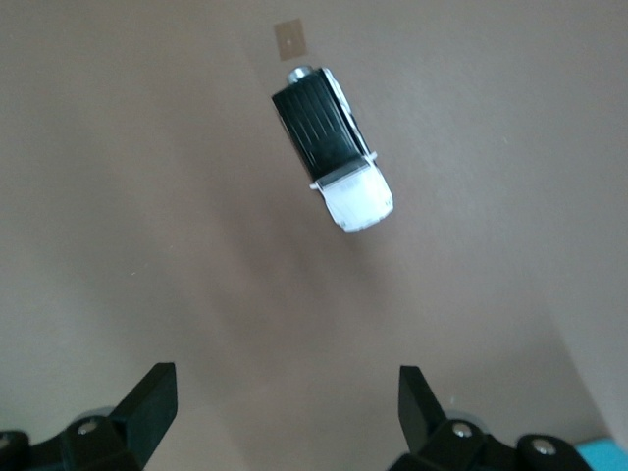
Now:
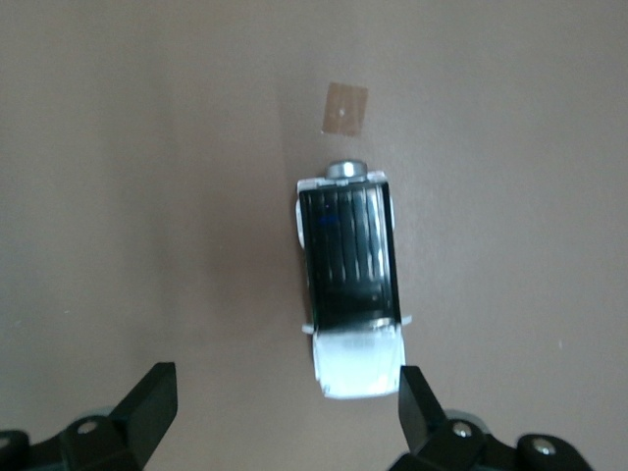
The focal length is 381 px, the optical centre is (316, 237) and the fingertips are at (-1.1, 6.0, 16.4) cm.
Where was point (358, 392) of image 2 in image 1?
[367, 221]
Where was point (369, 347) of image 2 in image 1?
[358, 184]
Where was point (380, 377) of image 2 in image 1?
[375, 203]
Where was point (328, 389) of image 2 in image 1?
[345, 225]
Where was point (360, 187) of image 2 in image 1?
[307, 80]
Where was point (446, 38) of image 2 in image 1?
out of view
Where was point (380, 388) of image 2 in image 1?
[379, 211]
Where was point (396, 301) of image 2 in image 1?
[358, 143]
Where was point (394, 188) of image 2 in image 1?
[343, 78]
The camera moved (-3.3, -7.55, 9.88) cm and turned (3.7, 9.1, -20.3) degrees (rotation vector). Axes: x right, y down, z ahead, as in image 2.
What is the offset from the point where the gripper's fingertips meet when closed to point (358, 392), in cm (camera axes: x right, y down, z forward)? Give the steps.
Match in image 1: (367, 221)
Lens distortion: small
With the camera's turn undone = (367, 221) rotated by (-3.7, -9.1, 20.3) degrees = (305, 253)
Shift in y = 253 - 392 = -139 px
Pixels from centre = 253 - 237 = 16 px
Depth = (focal length * move down - pixels from centre * move ahead) / shift = (381 * (-7.55) - 16 * 9.88) / (-139) = (-2876.55 - 158.08) / (-139) = -3034.63 / (-139) = 21.8 cm
Right of the camera = (x - centre x) * depth / focal length = (358 - 316) * 21.8 / 381 = 2.4 cm
Down from the camera = (y - centre y) * depth / focal length = (392 - 237) * 21.8 / 381 = 8.9 cm
From the fingertips = (right, down, depth) - fingertips = (2.4, 8.9, 21.8) - (-1.1, 6.0, 16.4) = (3.5, 2.9, 5.4) cm
Between the fingers? no
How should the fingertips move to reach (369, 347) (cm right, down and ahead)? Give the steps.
Match in image 1: (358, 184)
Lens distortion: small
With the camera's turn undone = (358, 184) rotated by (-3.7, -9.1, 20.3) degrees = (310, 216)
Shift in y = 216 - 347 = -131 px
Pixels from centre = 216 - 237 = -21 px
Depth = (focal length * move down - pixels from centre * move ahead) / shift = (381 * (-7.55) - (-21) * 9.88) / (-131) = (-2876.55 - (-207.48)) / (-131) = -2669.07 / (-131) = 20.4 cm
Right of the camera = (x - centre x) * depth / focal length = (369 - 316) * 20.4 / 381 = 2.8 cm
Down from the camera = (y - centre y) * depth / focal length = (347 - 237) * 20.4 / 381 = 5.9 cm
From the fingertips = (right, down, depth) - fingertips = (2.8, 5.9, 20.4) - (-1.1, 6.0, 16.4) = (3.9, -0.1, 4.0) cm
Between the fingers? no
